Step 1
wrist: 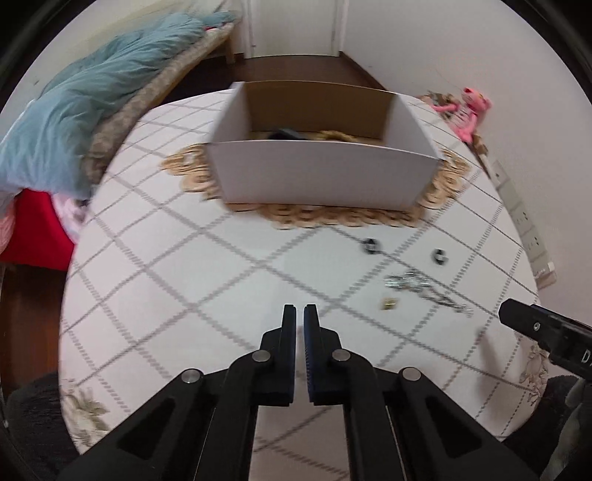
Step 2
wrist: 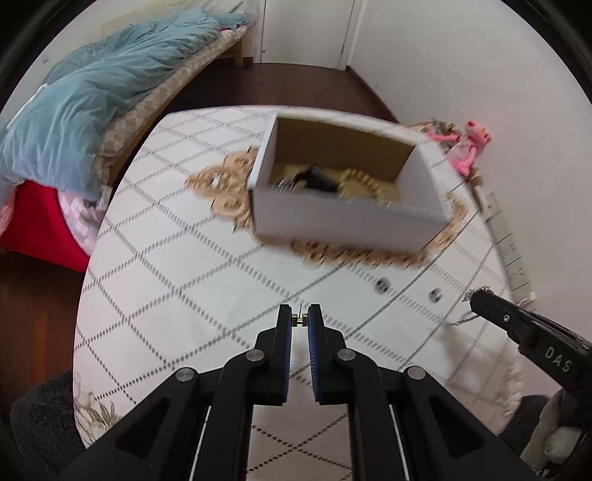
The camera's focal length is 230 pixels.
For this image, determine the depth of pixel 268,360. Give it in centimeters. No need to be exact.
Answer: 7cm.
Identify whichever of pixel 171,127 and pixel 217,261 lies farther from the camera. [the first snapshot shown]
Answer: Pixel 171,127.
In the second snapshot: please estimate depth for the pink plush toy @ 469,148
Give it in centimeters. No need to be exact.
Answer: 58cm.
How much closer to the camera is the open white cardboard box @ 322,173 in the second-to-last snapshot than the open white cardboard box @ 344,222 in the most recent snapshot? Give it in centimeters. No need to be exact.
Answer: 3cm.
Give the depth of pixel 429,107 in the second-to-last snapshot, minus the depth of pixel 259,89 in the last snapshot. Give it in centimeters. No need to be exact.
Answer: -98cm.
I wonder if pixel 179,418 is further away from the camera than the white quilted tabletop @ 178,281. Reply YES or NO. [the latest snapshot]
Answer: NO.
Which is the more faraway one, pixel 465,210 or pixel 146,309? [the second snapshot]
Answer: Pixel 465,210.
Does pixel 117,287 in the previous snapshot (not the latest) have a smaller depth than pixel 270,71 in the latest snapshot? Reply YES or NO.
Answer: YES.
